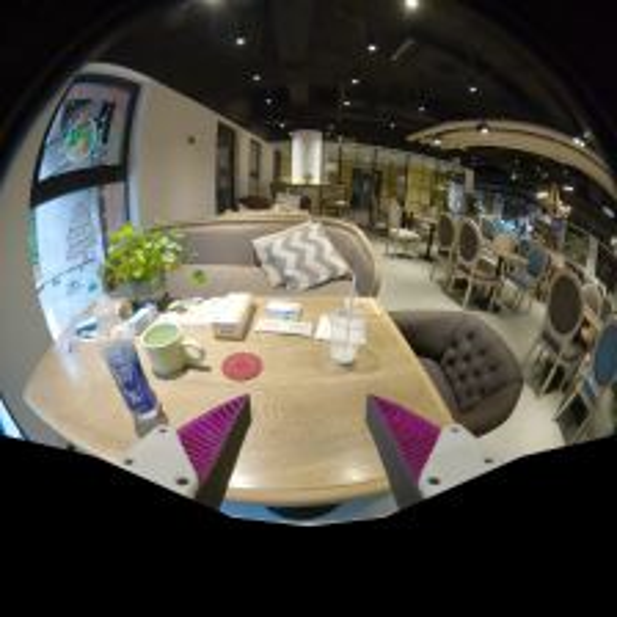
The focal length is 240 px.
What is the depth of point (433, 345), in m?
0.918
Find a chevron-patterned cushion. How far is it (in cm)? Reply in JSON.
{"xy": [304, 257], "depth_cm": 140.3}
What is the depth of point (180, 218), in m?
2.394
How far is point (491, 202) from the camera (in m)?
4.835
